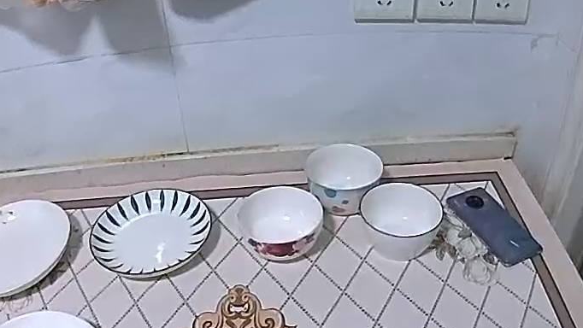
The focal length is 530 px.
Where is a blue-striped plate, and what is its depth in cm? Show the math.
Pixel: (150, 231)
Endpoints: (95, 258), (208, 208)
Size in pixels = √((208 - 95)² + (258 - 208)²) = 124 px
Actual size ≈ 18.6 cm
Depth = focal length · actual size / size in pixels = 530 · 18.6 / 124 = 79.5 cm
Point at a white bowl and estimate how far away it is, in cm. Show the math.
Pixel: (401, 219)
Endpoints: (363, 222), (441, 222)
Size in pixels = 441 - 363 = 78 px
Actual size ≈ 10.8 cm
Depth = focal length · actual size / size in pixels = 530 · 10.8 / 78 = 73.4 cm
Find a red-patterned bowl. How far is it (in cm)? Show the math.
Pixel: (280, 222)
Endpoints: (238, 223), (322, 223)
Size in pixels = 322 - 238 = 84 px
Actual size ≈ 11.8 cm
Depth = focal length · actual size / size in pixels = 530 · 11.8 / 84 = 74.5 cm
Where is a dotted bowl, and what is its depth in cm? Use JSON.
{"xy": [343, 176], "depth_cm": 80.6}
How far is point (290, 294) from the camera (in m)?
0.683
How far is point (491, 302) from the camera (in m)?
0.653
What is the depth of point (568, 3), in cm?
71.0
